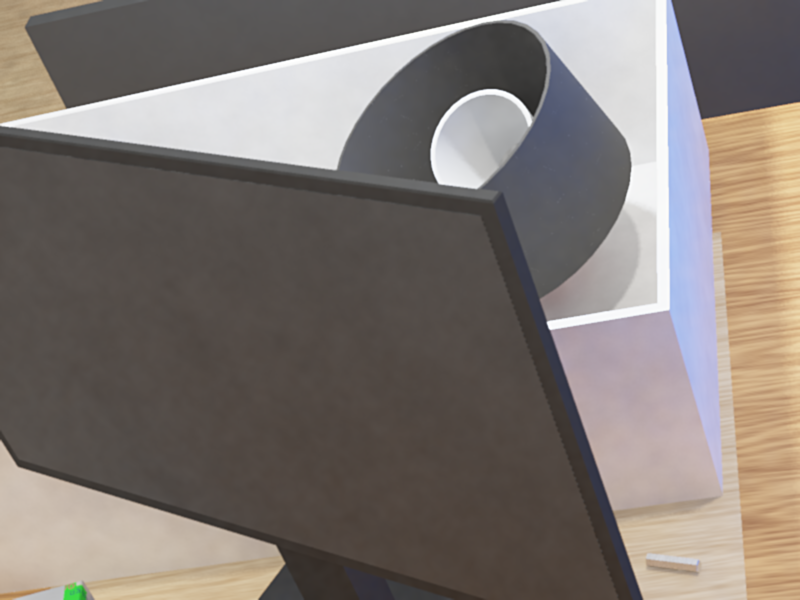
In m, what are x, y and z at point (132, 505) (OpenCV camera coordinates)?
(-0.191, 0.147, 1.260)

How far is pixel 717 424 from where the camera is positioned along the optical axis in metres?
1.226

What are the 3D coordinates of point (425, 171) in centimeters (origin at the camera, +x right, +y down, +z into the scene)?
(2.1, -10.4, 143.2)

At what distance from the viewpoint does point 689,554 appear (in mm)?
1159

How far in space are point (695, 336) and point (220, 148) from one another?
520 millimetres

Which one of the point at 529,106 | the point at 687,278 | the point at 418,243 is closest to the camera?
the point at 418,243

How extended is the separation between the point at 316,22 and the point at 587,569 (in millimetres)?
844

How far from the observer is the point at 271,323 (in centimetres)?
91.4

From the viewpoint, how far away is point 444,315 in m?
0.824

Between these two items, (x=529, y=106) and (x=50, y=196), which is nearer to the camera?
(x=50, y=196)

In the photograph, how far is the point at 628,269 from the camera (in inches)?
55.03

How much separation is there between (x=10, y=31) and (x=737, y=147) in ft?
10.141

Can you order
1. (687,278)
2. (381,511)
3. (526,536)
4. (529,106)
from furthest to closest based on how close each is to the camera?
(529,106) > (687,278) > (381,511) > (526,536)

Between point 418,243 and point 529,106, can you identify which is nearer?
point 418,243

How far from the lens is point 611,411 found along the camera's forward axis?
1149 millimetres

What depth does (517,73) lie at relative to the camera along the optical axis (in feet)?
4.556

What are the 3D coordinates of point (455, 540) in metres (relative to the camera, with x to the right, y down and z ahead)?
(0.030, 0.132, 0.964)

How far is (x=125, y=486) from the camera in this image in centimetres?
115.5

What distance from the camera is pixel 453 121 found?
1338 millimetres

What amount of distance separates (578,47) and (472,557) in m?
0.589

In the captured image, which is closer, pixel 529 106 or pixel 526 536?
pixel 526 536

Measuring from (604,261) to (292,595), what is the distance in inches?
15.14

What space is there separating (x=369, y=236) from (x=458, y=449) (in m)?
0.142
